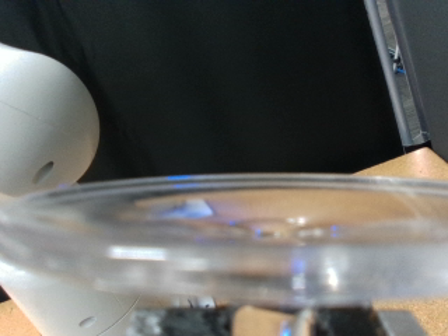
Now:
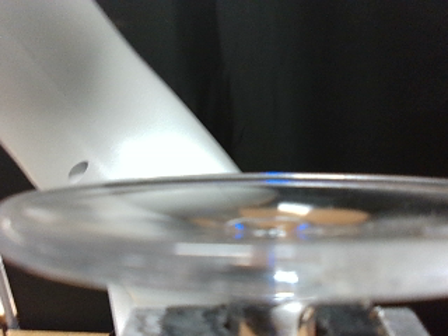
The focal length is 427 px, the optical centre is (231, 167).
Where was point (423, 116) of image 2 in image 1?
out of view
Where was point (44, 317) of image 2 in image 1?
out of view
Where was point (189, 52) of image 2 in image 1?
out of view
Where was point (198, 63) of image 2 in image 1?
out of view
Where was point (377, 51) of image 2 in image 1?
out of view
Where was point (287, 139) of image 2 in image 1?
[142, 34]
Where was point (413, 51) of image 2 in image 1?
out of view
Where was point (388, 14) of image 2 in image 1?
out of view
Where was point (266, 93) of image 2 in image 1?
out of view
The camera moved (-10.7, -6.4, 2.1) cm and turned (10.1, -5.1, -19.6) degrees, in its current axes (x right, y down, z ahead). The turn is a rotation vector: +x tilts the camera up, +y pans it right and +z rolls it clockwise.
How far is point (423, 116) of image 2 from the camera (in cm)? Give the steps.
In image 1: out of view, so can't triangulate
Estimated depth ≈ 62.8 cm
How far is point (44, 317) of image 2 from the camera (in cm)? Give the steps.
In image 1: out of view, so can't triangulate
Estimated depth ≈ 77.5 cm
